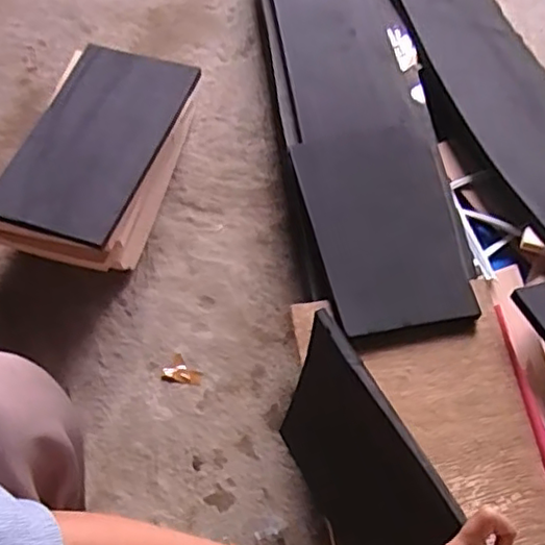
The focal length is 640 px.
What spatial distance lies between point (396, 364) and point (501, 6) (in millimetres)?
688

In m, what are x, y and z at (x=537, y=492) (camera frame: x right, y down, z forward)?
(0.264, 0.220, 0.615)

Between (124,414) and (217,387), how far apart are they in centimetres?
11.2

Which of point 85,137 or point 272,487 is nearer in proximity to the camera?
point 272,487

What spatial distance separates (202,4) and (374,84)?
1.169 feet

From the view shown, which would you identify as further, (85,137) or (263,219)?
(263,219)

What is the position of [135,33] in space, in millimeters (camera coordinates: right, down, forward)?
(-210, -346, 1072)

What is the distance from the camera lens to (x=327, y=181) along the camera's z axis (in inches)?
33.88

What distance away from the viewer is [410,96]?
936 mm

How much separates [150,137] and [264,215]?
17.9 centimetres

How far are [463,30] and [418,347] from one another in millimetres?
521

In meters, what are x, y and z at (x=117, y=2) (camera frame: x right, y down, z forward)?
(-0.246, -0.405, 1.117)

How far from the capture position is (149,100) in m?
0.821

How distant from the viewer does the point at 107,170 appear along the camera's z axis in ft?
2.470

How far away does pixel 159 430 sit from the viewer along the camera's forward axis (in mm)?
715

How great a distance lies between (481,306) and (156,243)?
1.330 ft

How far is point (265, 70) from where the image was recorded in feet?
3.342

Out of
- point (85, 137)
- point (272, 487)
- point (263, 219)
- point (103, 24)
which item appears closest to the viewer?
point (272, 487)

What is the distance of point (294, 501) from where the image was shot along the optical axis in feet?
2.219

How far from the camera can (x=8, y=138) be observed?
948 millimetres

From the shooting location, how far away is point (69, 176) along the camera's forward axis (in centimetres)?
74.1

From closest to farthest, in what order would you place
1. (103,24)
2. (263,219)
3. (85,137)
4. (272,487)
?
(272,487)
(85,137)
(263,219)
(103,24)
